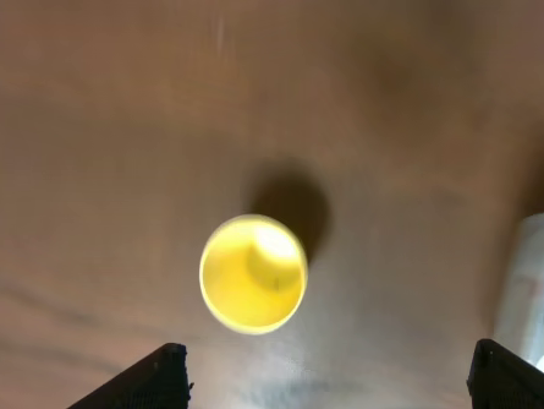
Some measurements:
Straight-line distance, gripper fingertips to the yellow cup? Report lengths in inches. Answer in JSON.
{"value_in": 10.6}
